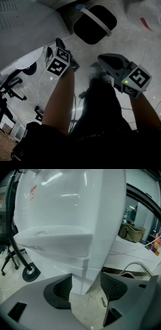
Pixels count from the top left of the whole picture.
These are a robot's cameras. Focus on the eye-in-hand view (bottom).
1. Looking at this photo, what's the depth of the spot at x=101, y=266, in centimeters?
8.3
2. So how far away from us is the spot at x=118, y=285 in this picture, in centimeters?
3.6
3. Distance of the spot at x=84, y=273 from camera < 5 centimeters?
No
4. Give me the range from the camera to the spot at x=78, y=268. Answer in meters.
0.077
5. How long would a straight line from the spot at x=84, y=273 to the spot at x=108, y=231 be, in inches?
3.0
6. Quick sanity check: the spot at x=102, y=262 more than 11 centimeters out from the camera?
No
